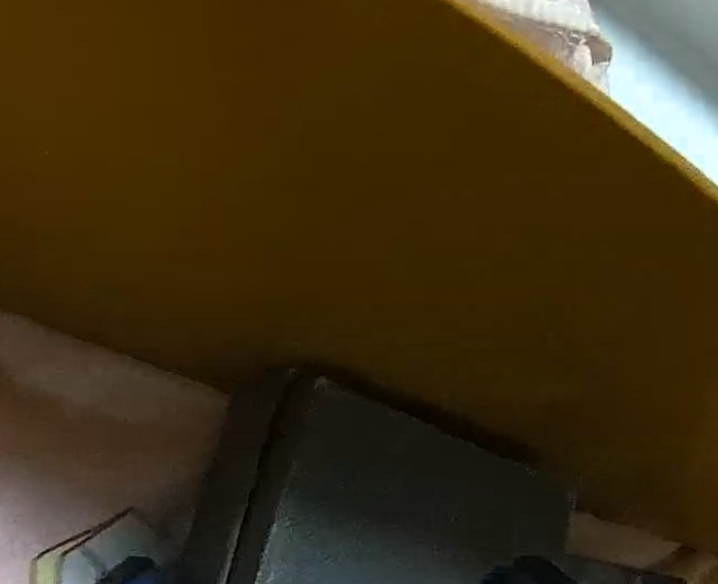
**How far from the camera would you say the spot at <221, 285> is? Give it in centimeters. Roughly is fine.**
Approximately 12 centimeters.

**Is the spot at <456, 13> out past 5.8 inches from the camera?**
No.

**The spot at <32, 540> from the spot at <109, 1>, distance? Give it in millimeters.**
Approximately 90 millimeters.

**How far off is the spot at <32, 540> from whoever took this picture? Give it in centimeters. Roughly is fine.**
Approximately 12 centimeters.

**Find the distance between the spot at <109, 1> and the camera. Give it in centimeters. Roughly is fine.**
Approximately 7 centimeters.

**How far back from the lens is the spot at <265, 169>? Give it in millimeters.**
Approximately 91 millimeters.

